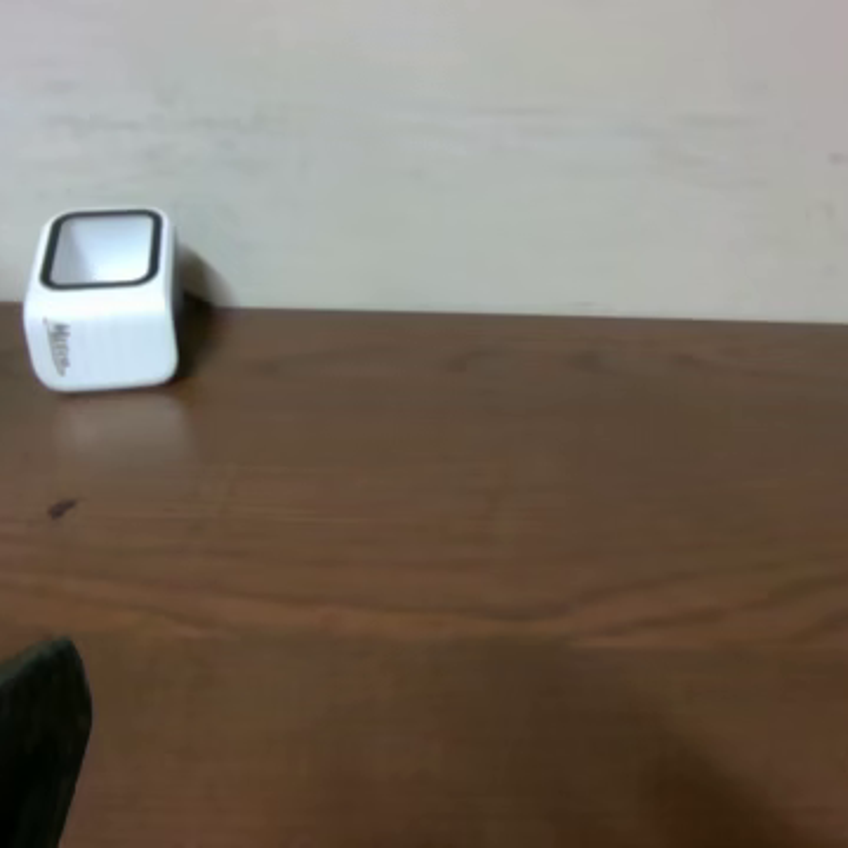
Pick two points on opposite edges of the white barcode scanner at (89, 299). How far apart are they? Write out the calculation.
Real span ~ 8.9 cm
Edge pixels: (27, 299), (180, 299)
Span in the image = 180 - 27 = 153 px
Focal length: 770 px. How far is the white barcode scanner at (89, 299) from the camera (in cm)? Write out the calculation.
Distance from the camera = focal length * real span / span in the image = 770 * 8.9 / 153 = 44.8 cm
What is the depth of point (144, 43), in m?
0.52
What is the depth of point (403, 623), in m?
0.33
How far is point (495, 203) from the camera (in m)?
0.57
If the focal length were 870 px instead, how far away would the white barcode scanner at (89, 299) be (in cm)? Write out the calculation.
Distance from the camera = focal length * real span / span in the image = 870 * 8.9 / 153 = 50.6 cm
